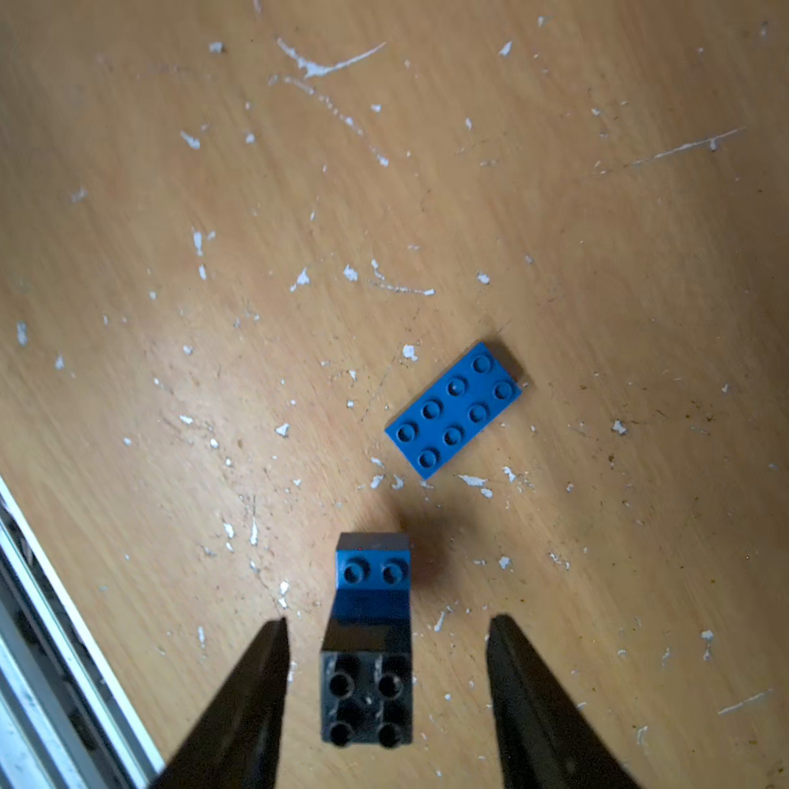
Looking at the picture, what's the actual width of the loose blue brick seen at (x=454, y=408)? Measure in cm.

3.2 centimetres

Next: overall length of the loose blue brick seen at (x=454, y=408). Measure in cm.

6.3 centimetres

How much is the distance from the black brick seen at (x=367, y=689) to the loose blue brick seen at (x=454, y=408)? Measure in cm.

11.7 centimetres

